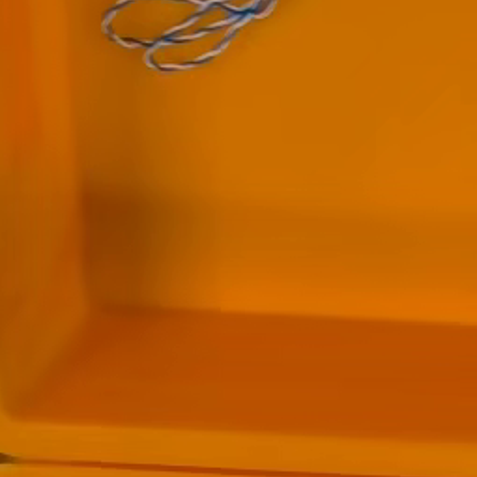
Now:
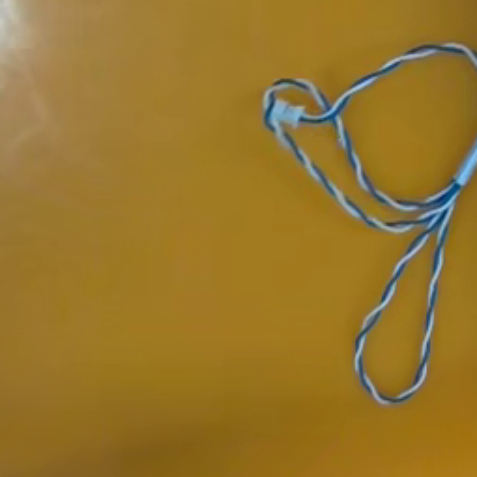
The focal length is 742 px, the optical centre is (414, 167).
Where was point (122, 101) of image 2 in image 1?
out of view
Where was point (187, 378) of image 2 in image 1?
out of view
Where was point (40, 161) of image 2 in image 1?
out of view
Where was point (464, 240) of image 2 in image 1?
out of view
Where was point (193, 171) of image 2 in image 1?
out of view
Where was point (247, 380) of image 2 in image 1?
out of view
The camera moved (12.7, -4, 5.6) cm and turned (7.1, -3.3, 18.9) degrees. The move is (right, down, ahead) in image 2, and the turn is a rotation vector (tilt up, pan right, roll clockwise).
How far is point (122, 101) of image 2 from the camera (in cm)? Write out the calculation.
Same point in image 1: out of view, so can't triangulate
Depth ≈ 20.0 cm
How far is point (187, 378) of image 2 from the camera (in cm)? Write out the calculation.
Same point in image 1: out of view, so can't triangulate
Depth ≈ 22.0 cm
